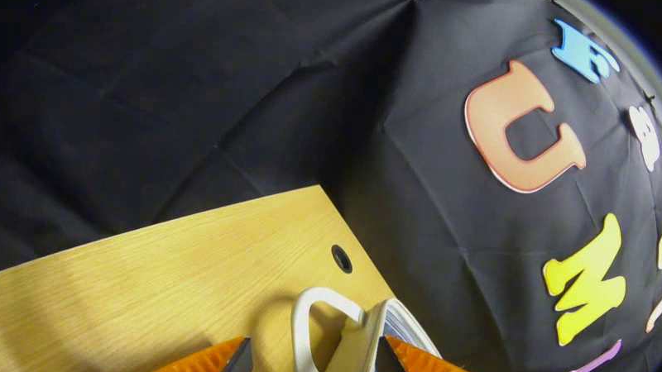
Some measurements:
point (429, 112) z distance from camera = 435 millimetres
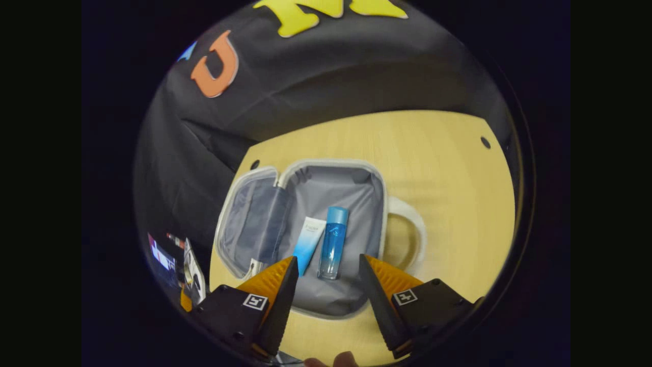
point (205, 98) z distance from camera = 347 millimetres
